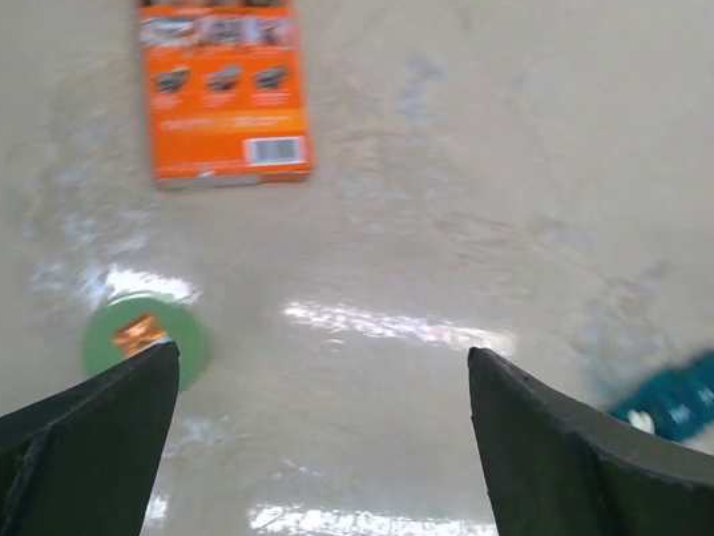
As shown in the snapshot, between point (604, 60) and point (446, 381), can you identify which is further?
point (604, 60)

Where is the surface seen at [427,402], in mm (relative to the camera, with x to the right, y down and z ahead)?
(47, 91, 351)

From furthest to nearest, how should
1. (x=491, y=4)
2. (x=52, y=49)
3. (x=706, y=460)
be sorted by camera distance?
(x=491, y=4), (x=52, y=49), (x=706, y=460)

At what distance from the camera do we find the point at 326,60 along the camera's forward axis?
1.233 ft

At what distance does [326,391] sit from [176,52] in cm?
23.7

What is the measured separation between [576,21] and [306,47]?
236 mm

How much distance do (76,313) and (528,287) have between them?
305 millimetres

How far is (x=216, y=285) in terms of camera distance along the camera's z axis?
33.1 centimetres

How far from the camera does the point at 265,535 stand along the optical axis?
12.33 inches

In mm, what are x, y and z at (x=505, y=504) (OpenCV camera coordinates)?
(32, 51, 111)

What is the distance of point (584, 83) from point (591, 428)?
41.3 centimetres

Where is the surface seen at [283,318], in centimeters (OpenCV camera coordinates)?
(-4.8, 3.3, 33.8)

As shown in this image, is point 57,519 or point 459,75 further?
point 459,75

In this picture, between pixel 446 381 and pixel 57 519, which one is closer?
pixel 57 519

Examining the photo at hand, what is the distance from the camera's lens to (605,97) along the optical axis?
430mm

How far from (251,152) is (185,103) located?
51 mm

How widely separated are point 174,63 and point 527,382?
0.30 metres

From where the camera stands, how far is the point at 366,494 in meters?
0.33

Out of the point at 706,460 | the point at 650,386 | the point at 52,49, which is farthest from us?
the point at 650,386

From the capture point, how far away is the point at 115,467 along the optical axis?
0.10 m

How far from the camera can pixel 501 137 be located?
400 mm

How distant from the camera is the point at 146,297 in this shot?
32.0 cm

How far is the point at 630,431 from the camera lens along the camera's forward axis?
8.7cm
